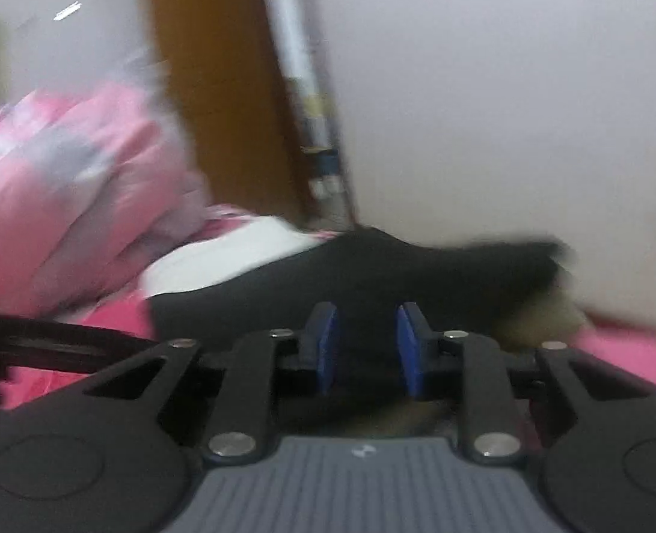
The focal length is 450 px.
Input: Estimate how far from the lens pixel x=521, y=165 is.
(A) 1.11 meters (B) 0.61 meters (C) 2.04 meters (D) 0.33 meters
Output: (A) 1.11 meters
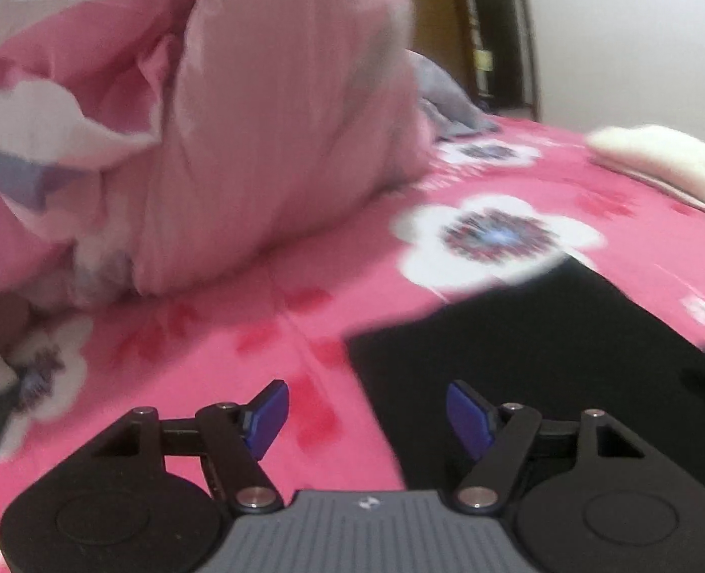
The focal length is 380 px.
Input: Estimate how far from the lens pixel x=166, y=260 is.
(A) 0.65 meters (B) 0.35 meters (C) 0.10 meters (D) 0.19 meters
Output: (B) 0.35 meters
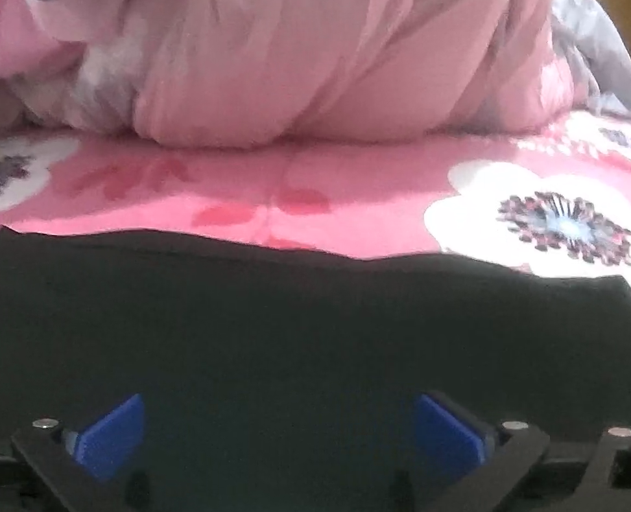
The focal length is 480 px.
Input: Estimate how far from the lens pixel x=320, y=146 is.
(A) 0.24 meters (B) 0.50 meters
Output: (B) 0.50 meters
